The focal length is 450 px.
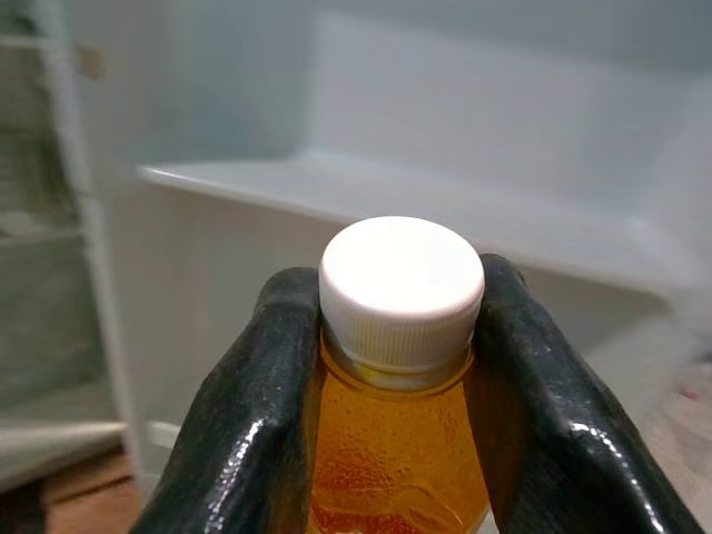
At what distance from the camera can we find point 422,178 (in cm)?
29.3

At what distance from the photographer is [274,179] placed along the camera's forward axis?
0.883ft

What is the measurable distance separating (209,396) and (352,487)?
4.9 cm

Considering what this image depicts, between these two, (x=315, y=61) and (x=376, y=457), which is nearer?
(x=376, y=457)

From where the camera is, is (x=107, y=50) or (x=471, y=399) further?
(x=107, y=50)

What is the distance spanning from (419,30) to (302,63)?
2.92 inches

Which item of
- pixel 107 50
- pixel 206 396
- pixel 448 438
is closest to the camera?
pixel 206 396

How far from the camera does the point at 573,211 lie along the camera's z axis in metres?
0.277

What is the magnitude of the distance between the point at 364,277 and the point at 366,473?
4.5cm

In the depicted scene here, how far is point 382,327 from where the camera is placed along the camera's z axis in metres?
0.068

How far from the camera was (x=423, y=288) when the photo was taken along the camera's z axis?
2.81 inches

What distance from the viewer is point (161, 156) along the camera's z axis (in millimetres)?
264

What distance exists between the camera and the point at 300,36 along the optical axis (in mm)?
268

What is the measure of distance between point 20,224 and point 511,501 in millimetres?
507

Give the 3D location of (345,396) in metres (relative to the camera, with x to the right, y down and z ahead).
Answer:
(-0.002, 0.023, 0.078)

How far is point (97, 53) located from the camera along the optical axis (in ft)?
0.721

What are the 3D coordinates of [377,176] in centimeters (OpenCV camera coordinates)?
(1.5, -5.7, 29.2)

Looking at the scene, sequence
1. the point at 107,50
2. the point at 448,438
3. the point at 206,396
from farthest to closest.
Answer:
the point at 107,50
the point at 448,438
the point at 206,396

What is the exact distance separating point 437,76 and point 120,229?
21.1cm

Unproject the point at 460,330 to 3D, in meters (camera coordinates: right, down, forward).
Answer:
(0.017, 0.011, 0.072)

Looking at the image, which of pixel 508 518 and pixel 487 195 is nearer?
pixel 508 518

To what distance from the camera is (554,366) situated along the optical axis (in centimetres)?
6.2

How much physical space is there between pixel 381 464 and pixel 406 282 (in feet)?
0.134
